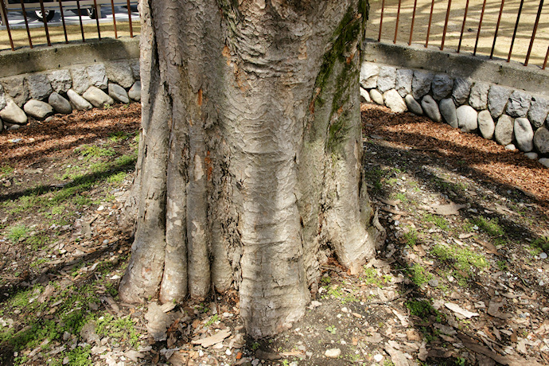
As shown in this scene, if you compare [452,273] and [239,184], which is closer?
[239,184]

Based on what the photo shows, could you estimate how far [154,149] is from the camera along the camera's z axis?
2654 millimetres

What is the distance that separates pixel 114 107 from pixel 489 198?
492 centimetres

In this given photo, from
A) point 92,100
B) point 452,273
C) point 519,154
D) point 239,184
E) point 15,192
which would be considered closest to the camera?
point 239,184

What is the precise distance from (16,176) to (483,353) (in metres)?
4.39

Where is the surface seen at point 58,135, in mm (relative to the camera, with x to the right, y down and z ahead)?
(-2625, -575, 5105)

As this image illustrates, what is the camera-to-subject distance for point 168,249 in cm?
270

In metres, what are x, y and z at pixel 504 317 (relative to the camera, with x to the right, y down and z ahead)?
(1.50, 0.87, 2.73)

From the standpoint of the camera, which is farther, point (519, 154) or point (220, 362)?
point (519, 154)

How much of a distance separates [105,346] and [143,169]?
45.1 inches

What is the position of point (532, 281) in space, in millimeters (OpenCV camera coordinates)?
(1854, 706, 3018)

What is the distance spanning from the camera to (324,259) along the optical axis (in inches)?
122

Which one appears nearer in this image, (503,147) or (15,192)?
(15,192)

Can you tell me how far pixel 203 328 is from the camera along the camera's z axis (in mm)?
2613

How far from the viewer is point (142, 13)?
2.63m

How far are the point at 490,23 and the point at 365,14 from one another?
664 cm

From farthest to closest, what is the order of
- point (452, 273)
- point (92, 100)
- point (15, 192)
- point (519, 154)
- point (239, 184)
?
1. point (92, 100)
2. point (519, 154)
3. point (15, 192)
4. point (452, 273)
5. point (239, 184)

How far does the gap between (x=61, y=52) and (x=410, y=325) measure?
5198mm

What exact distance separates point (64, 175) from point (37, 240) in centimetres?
109

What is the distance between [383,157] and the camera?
15.5 feet

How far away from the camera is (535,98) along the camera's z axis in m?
4.59

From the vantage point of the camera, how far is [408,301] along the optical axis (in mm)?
2818

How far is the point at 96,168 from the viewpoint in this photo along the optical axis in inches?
172
